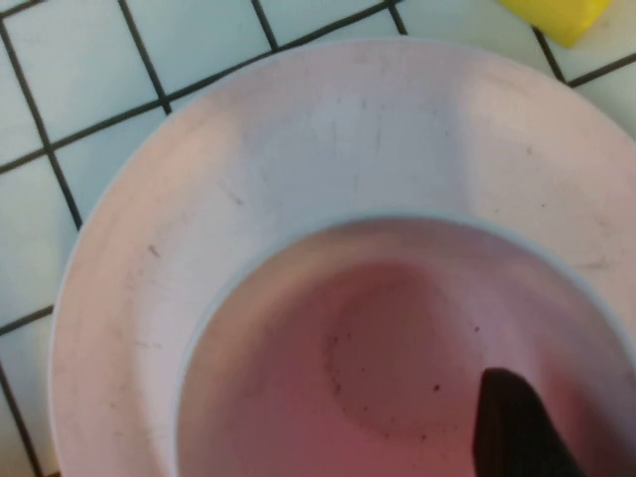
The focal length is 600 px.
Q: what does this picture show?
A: A close-up of a pinkish cup-like dish on a pale plate, on a white surface with black grid lines.
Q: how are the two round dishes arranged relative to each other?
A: The deeper pinkish cup-like dish is on top of the pale plate.
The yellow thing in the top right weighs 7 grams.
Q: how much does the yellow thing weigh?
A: It weighs 7 grams.
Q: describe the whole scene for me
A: A pale round plate with a pinkish cup-like dish on it sits on a white surface with a black grid. Part of a yellow object shows at the top right, and a dark gripper finger pokes in at the bottom right. The view is close up and a bit blurry.
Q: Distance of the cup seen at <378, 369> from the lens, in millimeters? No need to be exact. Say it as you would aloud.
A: one hundred eighty-five millimetres
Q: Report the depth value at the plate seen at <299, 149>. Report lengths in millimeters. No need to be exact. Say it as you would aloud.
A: one hundred eighty-eight millimetres
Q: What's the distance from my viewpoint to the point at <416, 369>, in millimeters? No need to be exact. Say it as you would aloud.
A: one hundred eighty-four millimetres
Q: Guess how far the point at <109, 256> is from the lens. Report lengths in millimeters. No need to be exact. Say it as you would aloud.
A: one hundred eighty-four millimetres
